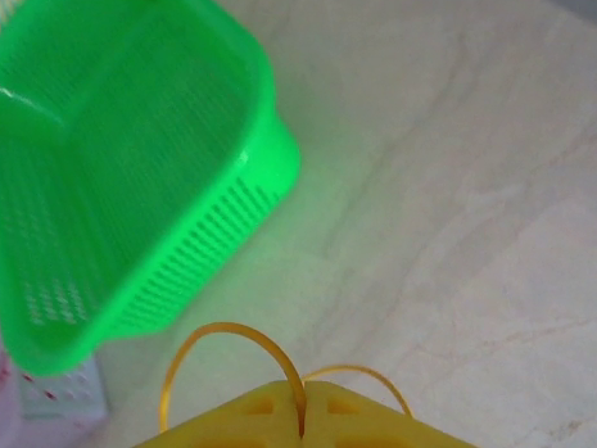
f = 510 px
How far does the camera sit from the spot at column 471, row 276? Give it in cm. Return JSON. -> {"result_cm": 28.2}
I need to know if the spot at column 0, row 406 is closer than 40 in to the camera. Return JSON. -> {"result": true}
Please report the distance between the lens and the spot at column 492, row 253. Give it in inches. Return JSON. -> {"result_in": 11.0}
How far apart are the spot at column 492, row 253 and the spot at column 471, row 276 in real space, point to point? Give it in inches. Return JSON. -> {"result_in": 0.7}
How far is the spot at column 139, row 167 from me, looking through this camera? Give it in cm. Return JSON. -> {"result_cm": 46.6}
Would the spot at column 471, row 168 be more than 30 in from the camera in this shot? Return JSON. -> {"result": false}
